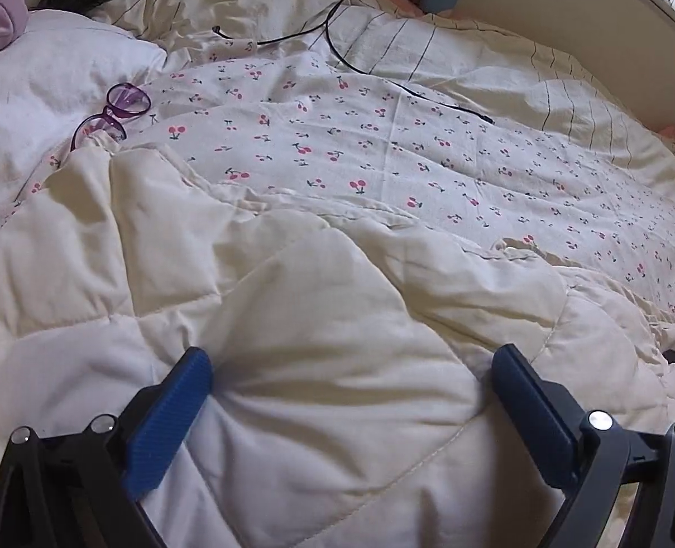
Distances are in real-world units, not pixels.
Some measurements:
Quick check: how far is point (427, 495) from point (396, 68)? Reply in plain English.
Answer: Close to 514mm.
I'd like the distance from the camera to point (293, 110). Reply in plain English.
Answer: Around 326mm.
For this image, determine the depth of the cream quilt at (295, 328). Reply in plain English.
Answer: Depth: 110mm.
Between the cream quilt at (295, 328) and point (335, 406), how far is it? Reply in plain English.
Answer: That's roughly 28mm.
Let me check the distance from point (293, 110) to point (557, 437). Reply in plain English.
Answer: Straight line: 349mm.
